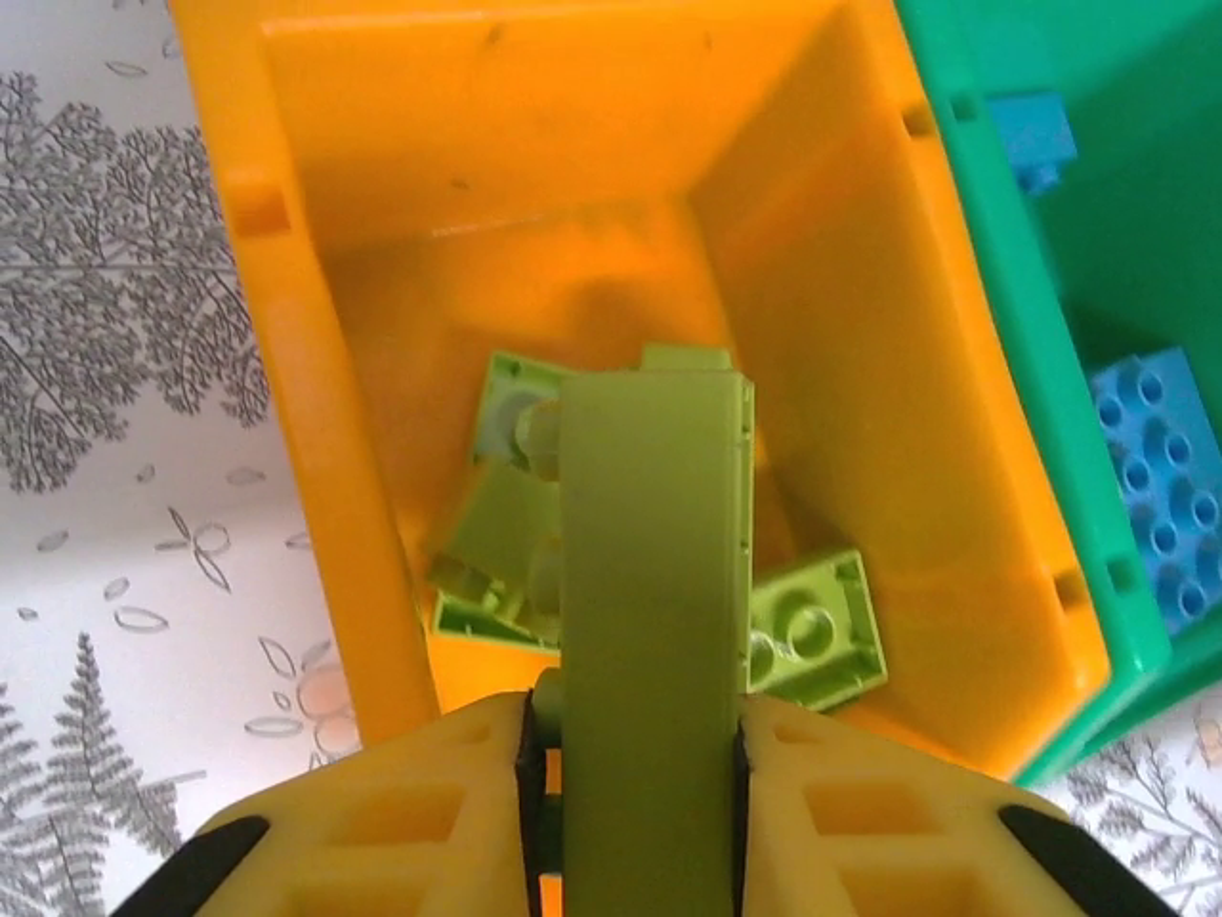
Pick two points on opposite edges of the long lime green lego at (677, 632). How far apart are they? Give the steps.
Real size ~ 2.0 cm
Edge pixels: (562, 632), (745, 632)
Apparent size = 745 - 562 = 183 px
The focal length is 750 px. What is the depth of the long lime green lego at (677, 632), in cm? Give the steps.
Distance = focal length * real size / apparent size = 750 * 2.0 / 183 = 8.2 cm
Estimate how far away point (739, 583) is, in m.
0.081
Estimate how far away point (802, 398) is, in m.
0.180
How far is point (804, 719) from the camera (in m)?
0.081
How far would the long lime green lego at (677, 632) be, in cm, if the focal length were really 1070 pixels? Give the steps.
Distance = focal length * real size / apparent size = 1070 * 2.0 / 183 = 11.7 cm
